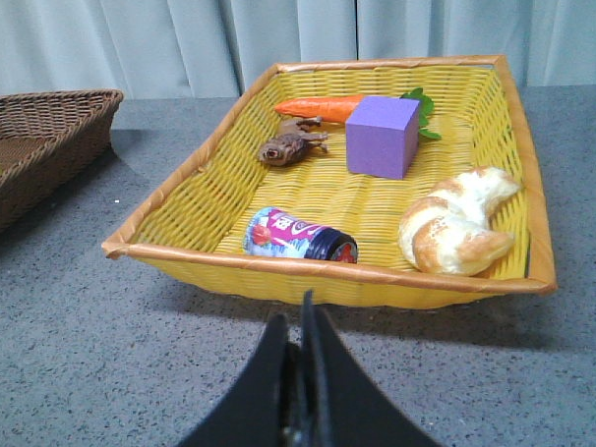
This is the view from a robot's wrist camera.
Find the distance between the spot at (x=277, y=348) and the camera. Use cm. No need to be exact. 9 centimetres.
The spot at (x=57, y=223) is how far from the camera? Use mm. 504 millimetres.
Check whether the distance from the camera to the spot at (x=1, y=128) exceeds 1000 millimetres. No.
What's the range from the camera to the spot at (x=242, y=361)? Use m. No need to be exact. 0.33 metres.
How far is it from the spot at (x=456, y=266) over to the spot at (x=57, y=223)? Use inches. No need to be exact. 16 inches.
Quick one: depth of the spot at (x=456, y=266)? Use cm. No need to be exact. 32 centimetres.
